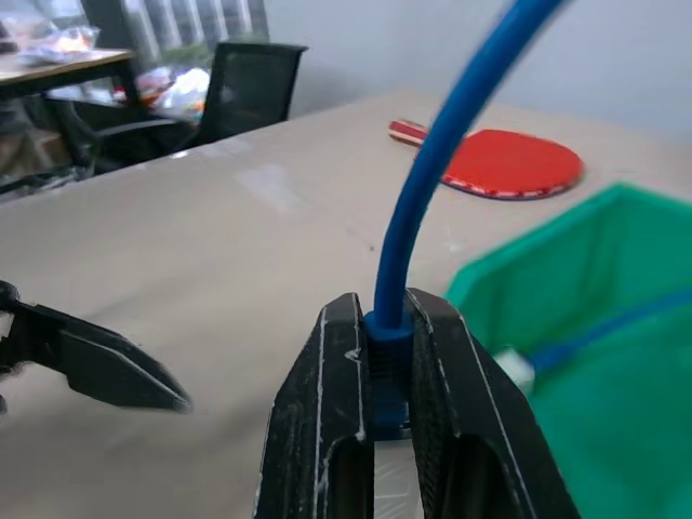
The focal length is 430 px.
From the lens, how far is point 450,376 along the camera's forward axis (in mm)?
65

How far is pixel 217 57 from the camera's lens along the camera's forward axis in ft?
3.517

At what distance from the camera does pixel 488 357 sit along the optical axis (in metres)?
0.070

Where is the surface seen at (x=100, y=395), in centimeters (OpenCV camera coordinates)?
(-9.6, 5.4, 17.0)

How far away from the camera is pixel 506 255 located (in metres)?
0.197

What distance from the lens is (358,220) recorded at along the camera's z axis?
403 mm

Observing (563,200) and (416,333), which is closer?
(416,333)

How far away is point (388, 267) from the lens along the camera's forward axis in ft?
0.244

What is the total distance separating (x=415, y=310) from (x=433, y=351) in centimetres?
1.4

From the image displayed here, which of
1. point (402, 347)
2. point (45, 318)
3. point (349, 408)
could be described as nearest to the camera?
point (349, 408)

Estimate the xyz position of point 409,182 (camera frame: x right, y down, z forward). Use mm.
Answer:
(11, -13, 69)

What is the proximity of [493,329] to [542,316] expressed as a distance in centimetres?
3.7

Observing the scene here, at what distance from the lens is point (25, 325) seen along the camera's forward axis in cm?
16.7

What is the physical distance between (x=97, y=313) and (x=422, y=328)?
0.308 metres

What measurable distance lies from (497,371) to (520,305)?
0.519 feet

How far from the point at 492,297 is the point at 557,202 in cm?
26.3

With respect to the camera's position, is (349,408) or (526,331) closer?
(349,408)

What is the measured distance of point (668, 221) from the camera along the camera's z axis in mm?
235

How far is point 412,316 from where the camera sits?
83 mm

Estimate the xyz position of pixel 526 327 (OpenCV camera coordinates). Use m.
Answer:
(0.096, 0.034, 0.221)

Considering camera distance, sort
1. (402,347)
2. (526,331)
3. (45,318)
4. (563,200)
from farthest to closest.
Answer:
(563,200)
(526,331)
(45,318)
(402,347)

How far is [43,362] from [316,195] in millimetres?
315

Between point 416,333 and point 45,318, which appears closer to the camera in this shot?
point 416,333
